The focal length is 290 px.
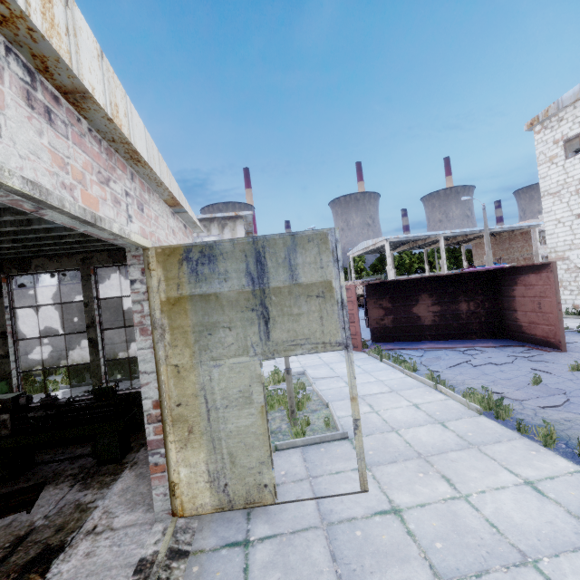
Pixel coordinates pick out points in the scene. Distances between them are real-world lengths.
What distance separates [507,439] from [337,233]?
16.2 ft

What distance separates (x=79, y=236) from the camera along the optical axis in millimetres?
5613

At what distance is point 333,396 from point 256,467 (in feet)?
14.9

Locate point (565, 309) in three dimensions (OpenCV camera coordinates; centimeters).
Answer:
(1547, 110, 1631)

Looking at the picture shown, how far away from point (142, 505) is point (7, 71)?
5.43 metres

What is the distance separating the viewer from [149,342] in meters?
4.14

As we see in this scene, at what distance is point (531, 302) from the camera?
35.2ft

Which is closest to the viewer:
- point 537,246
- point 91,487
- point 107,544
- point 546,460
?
point 107,544

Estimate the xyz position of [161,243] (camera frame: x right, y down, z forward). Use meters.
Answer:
(-2.14, -0.78, 4.84)

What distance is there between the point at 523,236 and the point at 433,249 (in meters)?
29.0

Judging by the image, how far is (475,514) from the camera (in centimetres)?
374

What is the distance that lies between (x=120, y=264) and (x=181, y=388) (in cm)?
464

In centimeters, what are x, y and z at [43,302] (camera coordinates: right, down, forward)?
(-1372, 68, 1611)

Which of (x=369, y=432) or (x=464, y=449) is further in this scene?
(x=369, y=432)

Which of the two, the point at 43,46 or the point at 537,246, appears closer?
the point at 43,46

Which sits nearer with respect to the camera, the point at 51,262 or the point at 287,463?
the point at 287,463

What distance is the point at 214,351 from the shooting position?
413 cm

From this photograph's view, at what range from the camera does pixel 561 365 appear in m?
8.70

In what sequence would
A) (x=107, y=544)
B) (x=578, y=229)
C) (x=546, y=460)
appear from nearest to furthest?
(x=107, y=544) < (x=546, y=460) < (x=578, y=229)

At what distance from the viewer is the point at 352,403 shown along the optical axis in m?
4.18

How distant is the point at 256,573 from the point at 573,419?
6467mm

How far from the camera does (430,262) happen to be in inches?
2579

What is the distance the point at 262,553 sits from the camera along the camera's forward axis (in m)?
3.52
